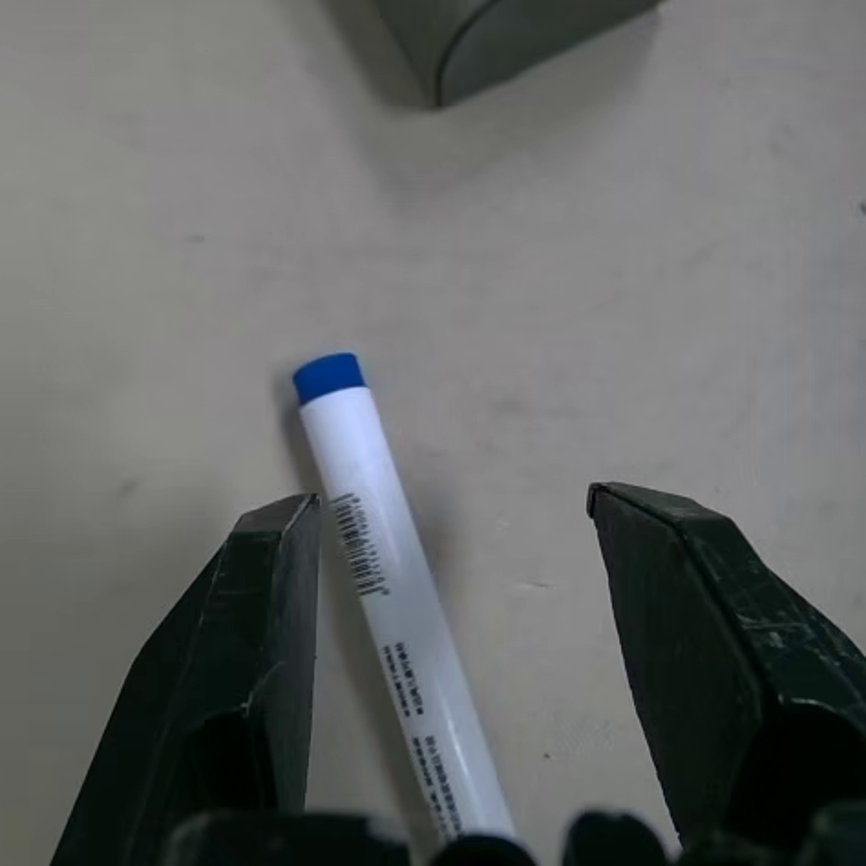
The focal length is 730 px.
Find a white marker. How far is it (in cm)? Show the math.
Location: (340, 419)
Endpoints: (365, 614), (436, 591)
Apparent span = sqrt((436 - 365)^2 + (614 - 591)^2) = 75 px
Actual span ≈ 1.3 cm
Depth = focal length * actual span / apparent span = 730 * 1.3 / 75 = 12.7 cm
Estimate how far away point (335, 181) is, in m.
0.15
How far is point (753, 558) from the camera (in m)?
0.07
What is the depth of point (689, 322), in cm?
14.7
